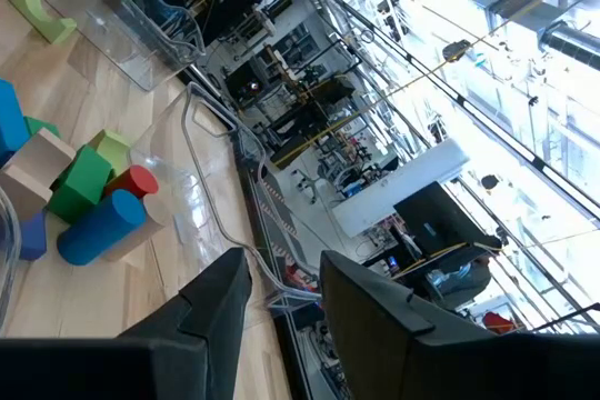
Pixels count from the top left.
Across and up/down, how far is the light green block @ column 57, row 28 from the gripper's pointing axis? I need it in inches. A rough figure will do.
Aligning the claw with the light green block @ column 57, row 28 in the gripper's frame takes 9 in to the left and 4 in up.
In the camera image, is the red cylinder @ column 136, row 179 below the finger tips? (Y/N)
N.
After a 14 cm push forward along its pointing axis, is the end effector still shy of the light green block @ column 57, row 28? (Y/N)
Y
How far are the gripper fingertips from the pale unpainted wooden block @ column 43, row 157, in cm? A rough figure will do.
Distance from the claw tips to the pale unpainted wooden block @ column 43, row 157 is estimated at 21 cm.
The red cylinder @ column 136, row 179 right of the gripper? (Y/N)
N
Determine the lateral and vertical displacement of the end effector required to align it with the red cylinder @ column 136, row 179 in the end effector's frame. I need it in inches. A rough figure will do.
To center the red cylinder @ column 136, row 179 on the tool axis, the gripper moves 4 in to the left and 1 in down.
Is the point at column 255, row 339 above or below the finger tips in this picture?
In the picture, the point at column 255, row 339 is below the finger tips.
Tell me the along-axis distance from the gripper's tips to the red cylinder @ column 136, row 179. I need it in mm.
The along-axis distance from the fingertips to the red cylinder @ column 136, row 179 works out to 177 mm.
